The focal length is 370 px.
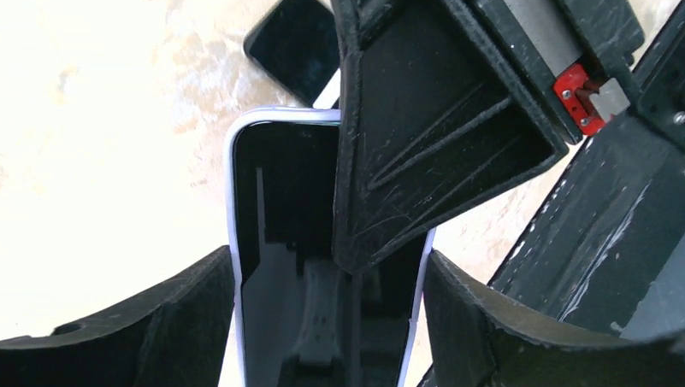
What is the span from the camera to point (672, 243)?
30.0 centimetres

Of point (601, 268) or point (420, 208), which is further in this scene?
point (601, 268)

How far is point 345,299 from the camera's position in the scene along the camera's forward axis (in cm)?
14.0

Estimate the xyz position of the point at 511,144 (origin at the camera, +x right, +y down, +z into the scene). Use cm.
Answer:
(4.6, -1.3, 9.8)

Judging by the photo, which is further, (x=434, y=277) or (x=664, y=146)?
(x=664, y=146)

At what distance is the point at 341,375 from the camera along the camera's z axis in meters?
0.153

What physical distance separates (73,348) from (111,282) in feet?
0.791

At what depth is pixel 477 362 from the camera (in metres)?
0.083

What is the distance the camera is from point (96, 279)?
26.1 centimetres

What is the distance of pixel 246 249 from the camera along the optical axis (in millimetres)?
133

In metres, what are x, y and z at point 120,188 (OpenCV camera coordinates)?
(-0.161, -0.004, 0.268)

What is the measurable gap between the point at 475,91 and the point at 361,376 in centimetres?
12.2

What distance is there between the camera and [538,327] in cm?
7.2

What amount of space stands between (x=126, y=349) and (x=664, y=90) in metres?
0.411

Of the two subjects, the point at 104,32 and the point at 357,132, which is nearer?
the point at 357,132

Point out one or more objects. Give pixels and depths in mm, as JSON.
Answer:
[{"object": "phone", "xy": [277, 210], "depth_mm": 127}]

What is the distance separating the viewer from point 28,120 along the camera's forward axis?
0.265 m

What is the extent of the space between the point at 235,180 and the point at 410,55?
0.225 ft
